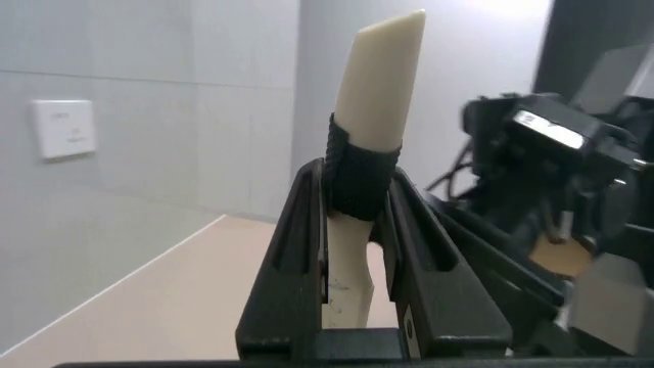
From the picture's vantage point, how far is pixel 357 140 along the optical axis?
0.09 metres

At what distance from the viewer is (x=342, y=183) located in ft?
0.31

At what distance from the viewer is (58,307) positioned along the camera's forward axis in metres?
0.51

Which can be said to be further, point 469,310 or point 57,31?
point 57,31

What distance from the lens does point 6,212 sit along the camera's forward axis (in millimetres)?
419

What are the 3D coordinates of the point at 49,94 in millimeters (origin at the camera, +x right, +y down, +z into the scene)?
(-371, -129, 440)

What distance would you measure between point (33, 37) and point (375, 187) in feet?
1.74

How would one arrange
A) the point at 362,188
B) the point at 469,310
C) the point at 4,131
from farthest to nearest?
the point at 4,131 → the point at 362,188 → the point at 469,310

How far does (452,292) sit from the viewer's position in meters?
0.07

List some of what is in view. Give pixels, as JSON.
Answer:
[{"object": "cream knife", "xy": [373, 92]}]

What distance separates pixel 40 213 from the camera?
460mm

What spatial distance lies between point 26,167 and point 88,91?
140mm

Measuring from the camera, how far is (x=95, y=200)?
21.54 inches

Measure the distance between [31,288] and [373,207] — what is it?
58.4 cm

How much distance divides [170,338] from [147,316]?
0.07 m

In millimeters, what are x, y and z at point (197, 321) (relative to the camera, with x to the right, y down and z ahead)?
(-205, 213, 532)

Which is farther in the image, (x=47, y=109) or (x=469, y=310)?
(x=47, y=109)

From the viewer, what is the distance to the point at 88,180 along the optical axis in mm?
524
